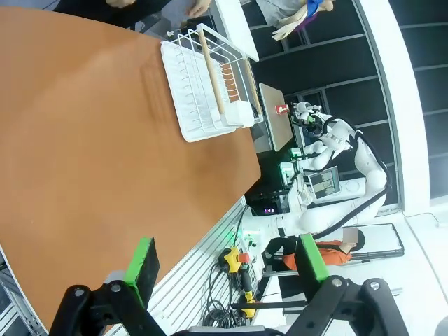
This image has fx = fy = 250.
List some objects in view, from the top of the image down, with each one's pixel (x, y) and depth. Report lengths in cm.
1. red object: [280, 109], 240.4 cm
2. wooden board: [280, 129], 237.2 cm
3. wooden board: [95, 158], 41.8 cm
4. red object: [243, 257], 94.5 cm
5. yellow black power tool: [231, 261], 92.2 cm

